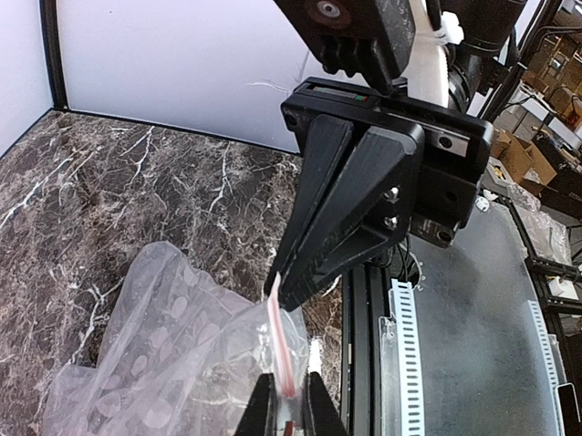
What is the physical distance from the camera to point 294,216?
122 mm

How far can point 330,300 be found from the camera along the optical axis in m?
0.442

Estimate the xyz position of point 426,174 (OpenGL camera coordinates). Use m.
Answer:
(0.060, 0.019, -0.130)

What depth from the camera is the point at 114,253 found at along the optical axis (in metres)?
0.401

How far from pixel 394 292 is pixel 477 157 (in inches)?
15.72

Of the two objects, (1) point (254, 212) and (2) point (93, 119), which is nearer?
(1) point (254, 212)

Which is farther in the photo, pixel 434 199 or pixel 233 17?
pixel 233 17

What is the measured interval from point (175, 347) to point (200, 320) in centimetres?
4.7

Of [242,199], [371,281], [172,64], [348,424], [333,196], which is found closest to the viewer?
[333,196]

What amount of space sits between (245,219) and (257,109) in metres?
0.280

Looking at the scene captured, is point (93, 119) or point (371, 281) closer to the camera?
point (371, 281)

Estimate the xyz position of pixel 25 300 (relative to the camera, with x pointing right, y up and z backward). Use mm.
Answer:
(-363, -113, -309)

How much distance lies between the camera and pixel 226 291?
16.05 inches

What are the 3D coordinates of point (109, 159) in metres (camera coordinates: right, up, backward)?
(-0.341, 0.112, -0.517)

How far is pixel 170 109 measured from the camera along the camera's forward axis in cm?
66.1

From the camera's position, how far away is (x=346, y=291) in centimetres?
45.7

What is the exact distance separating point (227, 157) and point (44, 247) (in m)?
0.373

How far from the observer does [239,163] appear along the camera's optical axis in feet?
1.936

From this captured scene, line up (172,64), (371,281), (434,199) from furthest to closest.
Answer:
(172,64), (371,281), (434,199)

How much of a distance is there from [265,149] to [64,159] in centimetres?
41.4

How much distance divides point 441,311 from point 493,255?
0.253m

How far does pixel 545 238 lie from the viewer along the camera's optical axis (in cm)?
88.7

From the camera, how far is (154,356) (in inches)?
12.61
